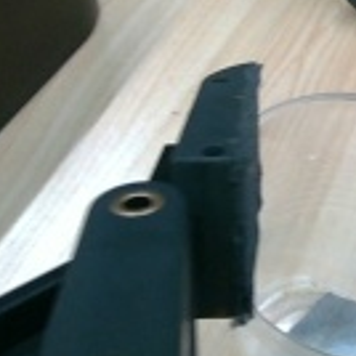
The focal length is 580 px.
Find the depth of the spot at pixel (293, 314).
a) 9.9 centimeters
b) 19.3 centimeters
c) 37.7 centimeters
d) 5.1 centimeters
b)
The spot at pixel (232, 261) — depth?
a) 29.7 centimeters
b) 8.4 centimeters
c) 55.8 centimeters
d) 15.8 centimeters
b)
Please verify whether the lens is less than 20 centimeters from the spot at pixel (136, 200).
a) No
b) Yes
b)
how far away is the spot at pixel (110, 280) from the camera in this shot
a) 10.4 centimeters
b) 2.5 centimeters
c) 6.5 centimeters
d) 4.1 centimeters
c)
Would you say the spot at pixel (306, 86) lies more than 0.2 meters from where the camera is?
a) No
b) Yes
b)
